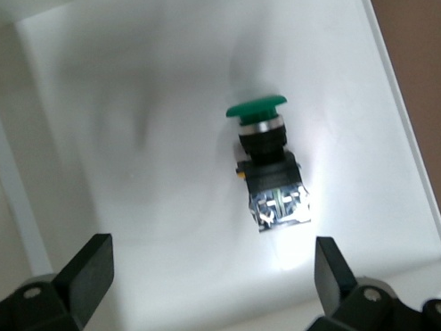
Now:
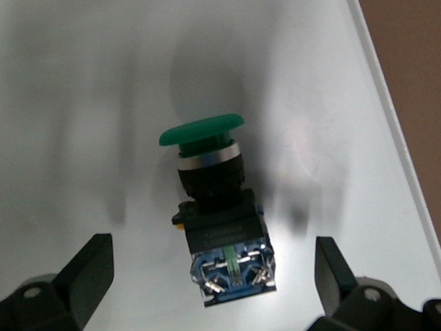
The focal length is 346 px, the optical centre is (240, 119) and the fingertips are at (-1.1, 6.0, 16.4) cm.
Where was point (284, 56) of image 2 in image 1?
[316, 53]
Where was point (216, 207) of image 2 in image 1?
[267, 161]
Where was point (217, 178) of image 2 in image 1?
[268, 141]
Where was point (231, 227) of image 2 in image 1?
[278, 175]
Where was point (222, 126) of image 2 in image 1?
[271, 104]
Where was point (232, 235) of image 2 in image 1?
[279, 180]
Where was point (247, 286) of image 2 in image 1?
[289, 218]
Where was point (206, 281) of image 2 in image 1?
[260, 214]
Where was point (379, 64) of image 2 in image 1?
[389, 56]
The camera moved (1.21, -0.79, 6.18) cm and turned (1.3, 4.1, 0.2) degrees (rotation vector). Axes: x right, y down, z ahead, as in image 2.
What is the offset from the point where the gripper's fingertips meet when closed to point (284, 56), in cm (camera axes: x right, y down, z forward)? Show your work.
In image 1: (316, 53)
Lens distortion: small
Corrected for the turn = (316, 53) rotated by (-1.3, -4.1, -0.2) degrees = (290, 62)
Parallax in x = 290 - 284 = 6 px, too small to triangulate
Depth: about 17.5 cm
Right of the camera = (x - centre x) * depth / focal length = (284 - 240) * 17.5 / 346 = 2.2 cm
Down from the camera = (y - centre y) * depth / focal length = (56 - 119) * 17.5 / 346 = -3.2 cm
Offset = (right, down, depth) - fingertips = (2.2, -3.2, 17.5) - (-1.1, 6.0, 16.4) = (3.3, -9.2, 1.1) cm
Between the fingers? no
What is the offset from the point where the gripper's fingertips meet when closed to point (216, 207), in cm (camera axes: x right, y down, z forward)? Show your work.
In image 1: (267, 161)
Lens distortion: small
Corrected for the turn = (267, 161) rotated by (-1.3, -4.1, -0.2) degrees = (242, 169)
Parallax in y = 169 - 207 = -38 px
Pixels from centre = 169 - 119 = 50 px
Depth = (focal length * move down - pixels from centre * move ahead) / parallax = (346 * (-0.79) - 50 * 6.18) / (-38) = (-273.34 - 309) / (-38) = -582.34 / (-38) = 15.3 cm
Right of the camera = (x - centre x) * depth / focal length = (216 - 240) * 15.3 / 346 = -1.1 cm
Down from the camera = (y - centre y) * depth / focal length = (207 - 119) * 15.3 / 346 = 3.9 cm
Offset = (right, down, depth) - fingertips = (-1.1, 3.9, 15.3) - (-1.1, 6.0, 16.4) = (0.0, -2.1, -1.1) cm
Between the fingers? no
